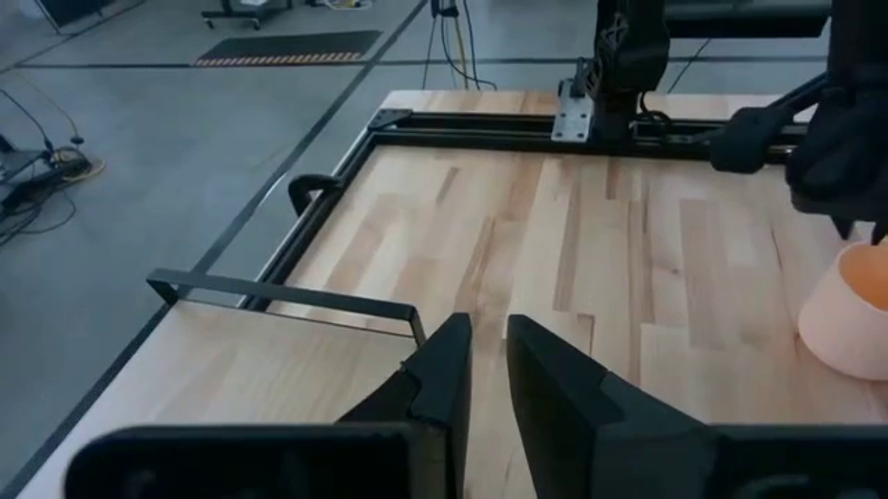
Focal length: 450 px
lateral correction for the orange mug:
Right by 30 centimeters
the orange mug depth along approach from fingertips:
22 centimeters
